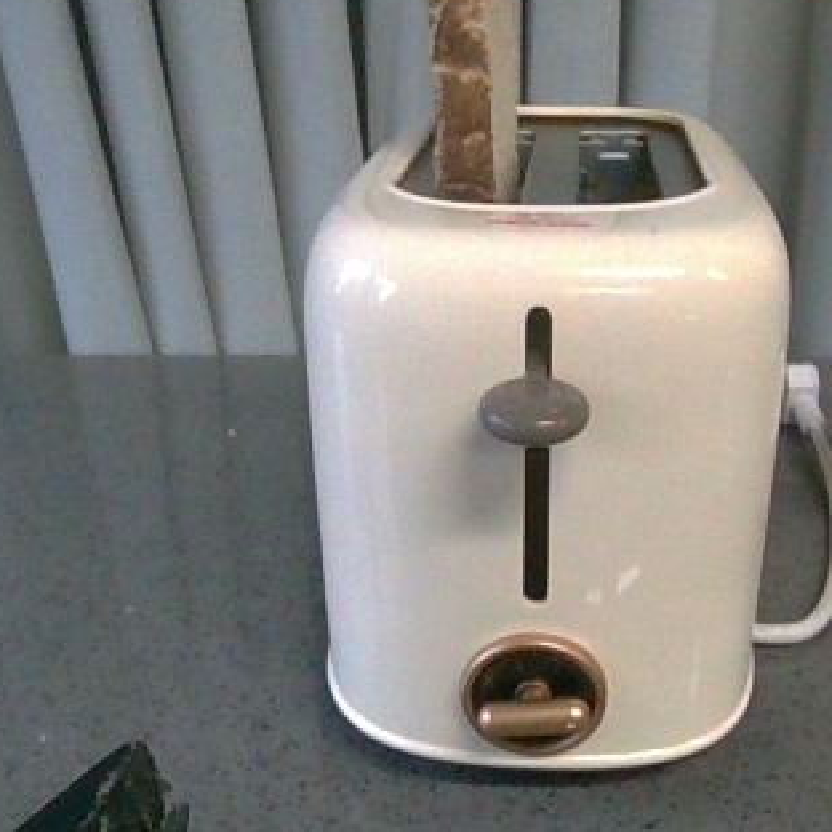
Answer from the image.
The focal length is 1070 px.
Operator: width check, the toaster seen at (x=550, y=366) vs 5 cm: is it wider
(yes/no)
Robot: yes
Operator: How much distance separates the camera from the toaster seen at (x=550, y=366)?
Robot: 0.247 m
